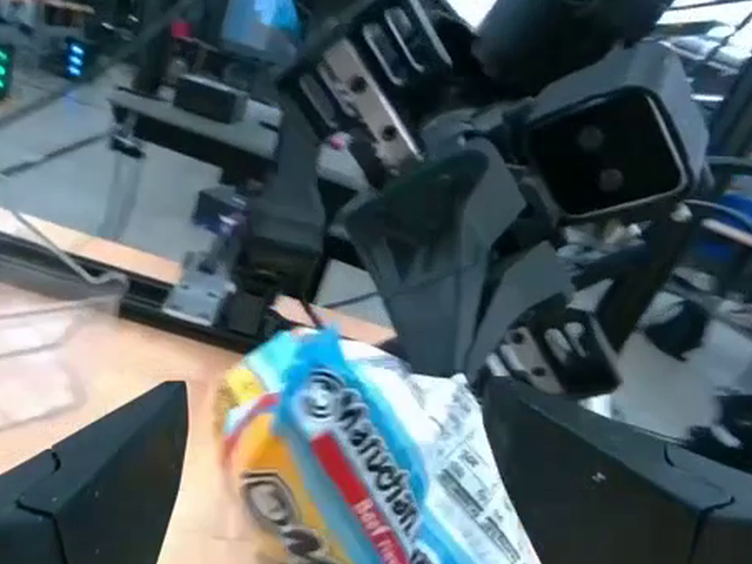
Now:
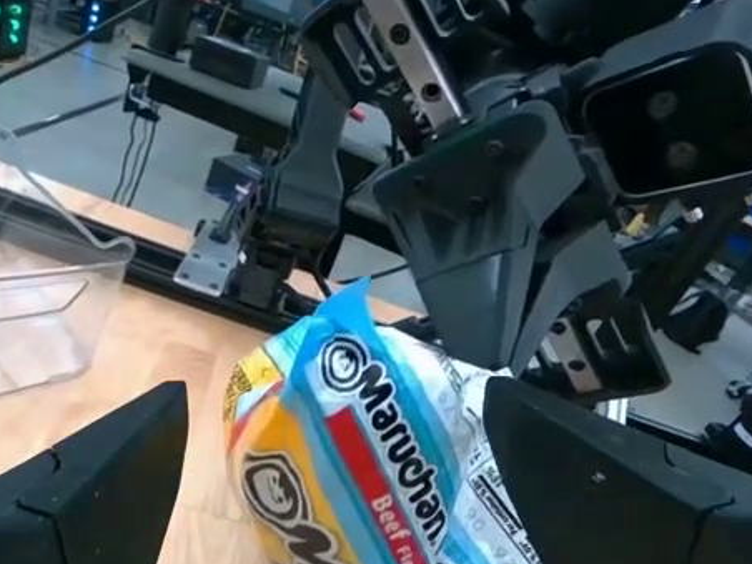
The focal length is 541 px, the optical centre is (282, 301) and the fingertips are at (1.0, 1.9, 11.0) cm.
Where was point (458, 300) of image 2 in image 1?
[419, 316]
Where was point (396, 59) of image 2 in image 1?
[356, 104]
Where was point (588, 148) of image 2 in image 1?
[529, 177]
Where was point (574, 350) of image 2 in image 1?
[536, 358]
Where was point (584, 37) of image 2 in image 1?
[525, 76]
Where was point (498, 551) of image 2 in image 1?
[464, 533]
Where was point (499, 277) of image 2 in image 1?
[454, 294]
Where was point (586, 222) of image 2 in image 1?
[534, 241]
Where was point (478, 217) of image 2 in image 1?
[436, 241]
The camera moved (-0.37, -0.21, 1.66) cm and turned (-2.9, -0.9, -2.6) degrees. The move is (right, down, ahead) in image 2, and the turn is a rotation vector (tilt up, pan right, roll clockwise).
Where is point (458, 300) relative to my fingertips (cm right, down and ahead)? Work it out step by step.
In image 1: (419, 316)
Lens distortion: small
Corrected for the turn = (419, 316) rotated by (2.9, 0.9, 2.6) degrees = (428, 295)
Shift in x = 428 - 458 = -30 px
Pixels from centre = 428 - 282 = 146 px
Depth = (focal length * move right - pixels from centre * move ahead) / shift = (541 * (-0.37) - 146 * 1.66) / (-30) = (-200.17 - 242.36) / (-30) = -442.53 / (-30) = 14.8 cm
Right of the camera = (x - centre x) * depth / focal length = (458 - 282) * 14.8 / 541 = 4.8 cm
Down from the camera = (y - centre y) * depth / focal length = (300 - 301) * 14.8 / 541 = 0.0 cm
From the fingertips = (right, down, depth) - fingertips = (4.8, 0.0, 14.8) - (1.0, 1.9, 11.0) = (3.8, -1.9, 3.8) cm
Between the fingers? no
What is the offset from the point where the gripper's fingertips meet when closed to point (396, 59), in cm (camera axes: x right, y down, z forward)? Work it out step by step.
In image 1: (356, 104)
Lens distortion: small
Corrected for the turn = (356, 104) rotated by (2.9, 0.9, 2.6) degrees = (376, 76)
Shift in x = 376 - 396 = -20 px
Pixels from centre = 376 - 282 = 94 px
Depth = (focal length * move right - pixels from centre * move ahead) / shift = (541 * (-0.37) - 94 * 1.66) / (-20) = (-200.17 - 156.04) / (-20) = -356.21 / (-20) = 17.8 cm
Right of the camera = (x - centre x) * depth / focal length = (396 - 282) * 17.8 / 541 = 3.8 cm
Down from the camera = (y - centre y) * depth / focal length = (59 - 301) * 17.8 / 541 = -8.0 cm
From the fingertips = (right, down, depth) - fingertips = (3.8, -8.0, 17.8) - (1.0, 1.9, 11.0) = (2.8, -9.9, 6.8) cm
Between the fingers? no
